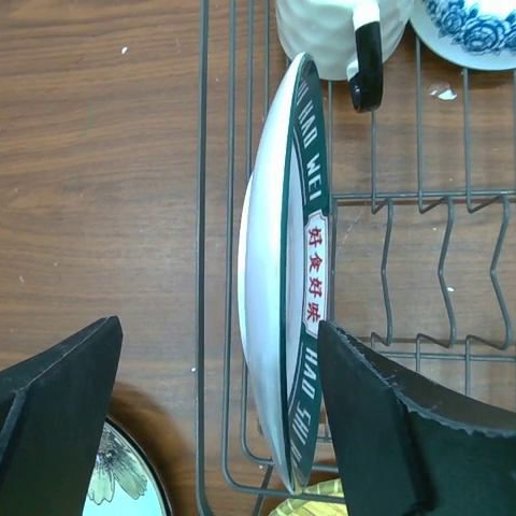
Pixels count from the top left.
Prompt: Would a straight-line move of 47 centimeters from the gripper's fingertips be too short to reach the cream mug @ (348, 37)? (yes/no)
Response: No.

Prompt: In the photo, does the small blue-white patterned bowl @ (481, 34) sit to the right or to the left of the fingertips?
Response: Right.

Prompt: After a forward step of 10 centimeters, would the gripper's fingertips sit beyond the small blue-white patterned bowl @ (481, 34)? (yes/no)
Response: No.

